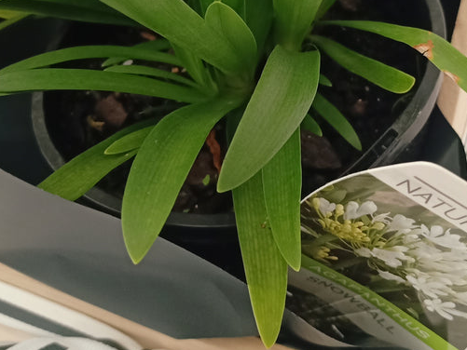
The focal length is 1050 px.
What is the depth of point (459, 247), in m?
0.30
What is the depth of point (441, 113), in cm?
36.4
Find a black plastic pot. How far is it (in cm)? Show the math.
Pixel: (381, 150)
Opposite edges: (113, 214), (443, 33)
Apparent size = √((443 − 113)² + (214 − 33)²) = 376 px
Actual size ≈ 12.7 cm
Distance = focal length × actual size / apparent size = 1050 × 12.7 / 376 = 35.5 cm
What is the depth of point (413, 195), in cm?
29.5
